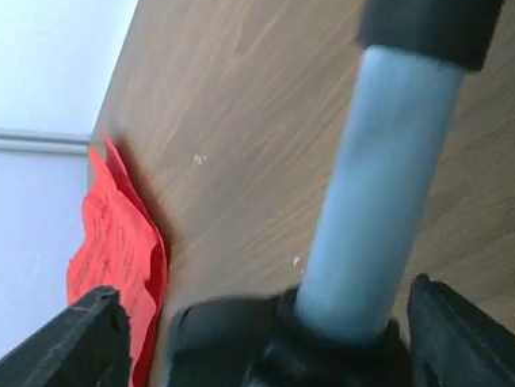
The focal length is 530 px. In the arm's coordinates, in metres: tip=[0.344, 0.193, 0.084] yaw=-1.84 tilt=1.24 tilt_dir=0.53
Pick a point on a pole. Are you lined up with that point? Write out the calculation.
Pole: pixel (386, 174)
Going straight down, the gripper lands at: (356, 312)
Offset right in the image ≈ 0.011 m
Offset up in the image ≈ 0.026 m
Image right, in the arm's axes = (cos(yaw), sin(yaw)) = (cos(-1.84), sin(-1.84)) = (-0.266, -0.964)
Image up, in the arm's axes = (-sin(yaw), cos(yaw)) = (0.964, -0.266)
Move = offset right × image right + offset up × image up = 0.011 × (-0.266, -0.964) + 0.026 × (0.964, -0.266) = (0.022, -0.018) m
Goal = tip + move = (0.344, 0.193) + (0.022, -0.018) = (0.366, 0.175) m
Distance to move = √(0.022² + (-0.018)²) = 0.028 m
Lined up (within 0.02 m)? 0.028 ≥ 0.02, so no
